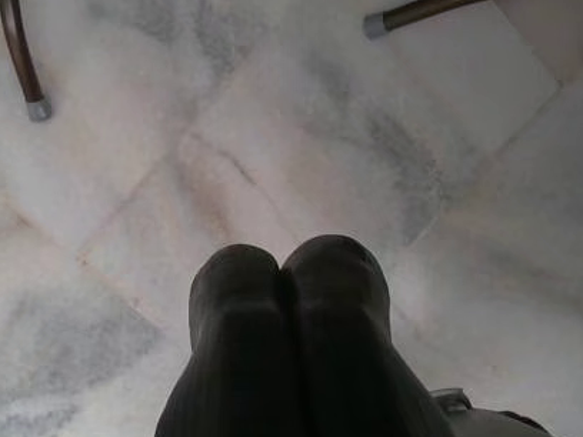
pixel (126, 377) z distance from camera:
61.9 cm
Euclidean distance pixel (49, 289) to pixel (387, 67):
43.6 cm
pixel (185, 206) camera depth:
63.2 cm
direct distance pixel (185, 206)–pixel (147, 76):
15.0 cm
